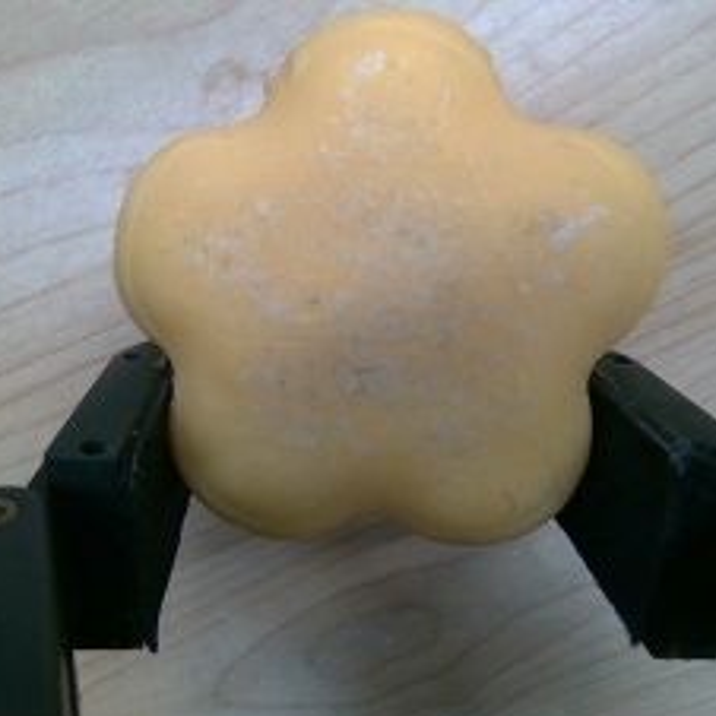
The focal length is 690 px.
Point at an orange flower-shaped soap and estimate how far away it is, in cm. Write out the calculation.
Position in the image: (394, 245)
Edges: (271, 534), (474, 45)
Size in the image = sqrt((474 - 271)^2 + (534 - 45)^2) = 529 px
Real size ≈ 5.7 cm
Depth = focal length * real size / size in the image = 690 * 5.7 / 529 = 7.4 cm
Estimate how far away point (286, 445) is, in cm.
7.5
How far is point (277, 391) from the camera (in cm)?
7.4
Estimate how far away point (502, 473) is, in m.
0.077
